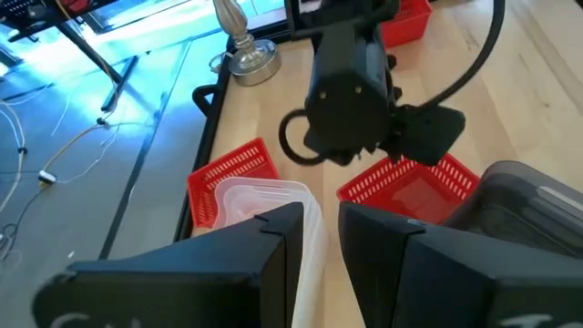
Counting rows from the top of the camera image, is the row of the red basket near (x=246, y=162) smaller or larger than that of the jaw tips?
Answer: smaller
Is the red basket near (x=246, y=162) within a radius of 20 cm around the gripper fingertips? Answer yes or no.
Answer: no
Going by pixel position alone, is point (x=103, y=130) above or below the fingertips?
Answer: above
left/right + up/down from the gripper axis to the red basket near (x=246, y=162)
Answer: left by 9.6 cm and down by 11.6 cm
